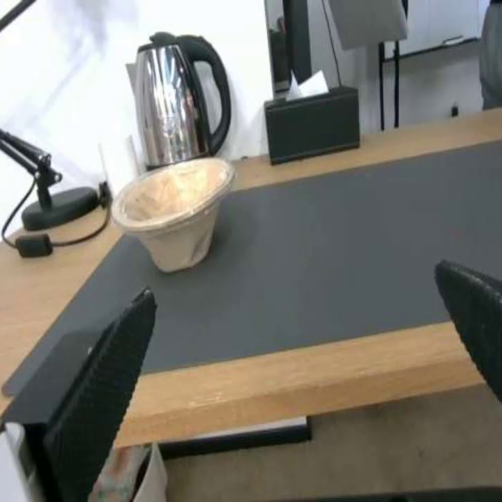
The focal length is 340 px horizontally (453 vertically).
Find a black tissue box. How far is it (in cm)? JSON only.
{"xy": [312, 126], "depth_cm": 71.9}
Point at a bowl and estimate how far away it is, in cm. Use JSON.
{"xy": [175, 218], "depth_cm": 33.3}
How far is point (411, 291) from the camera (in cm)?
28.7
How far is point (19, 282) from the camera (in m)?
0.456
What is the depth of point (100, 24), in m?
0.758
